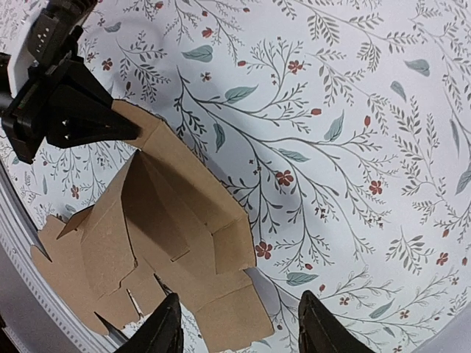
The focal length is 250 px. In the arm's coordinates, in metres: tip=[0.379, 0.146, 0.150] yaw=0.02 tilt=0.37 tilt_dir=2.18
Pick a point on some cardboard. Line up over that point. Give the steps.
Cardboard: pixel (165, 220)
Spot straight below the gripper: (271, 210)
Offset right in the picture ≈ -0.107 m
Offset up in the picture ≈ -0.013 m
Picture right, in the arm's axes = (cos(yaw), sin(yaw)) = (cos(0.02), sin(0.02)) = (1.000, 0.020)
Picture up, in the arm's axes = (-sin(yaw), cos(yaw)) = (-0.020, 1.000)
Move = offset right × picture right + offset up × picture up = -0.107 × (1.000, 0.020) + (-0.013) × (-0.020, 1.000) = (-0.107, -0.015) m
New position = tip + move = (0.379, 0.146) + (-0.107, -0.015) = (0.272, 0.131) m
Distance to move = √((-0.107)² + (-0.015)²) = 0.108 m
Lined up already (within 0.02 m)? 0.108 ≥ 0.02, so no
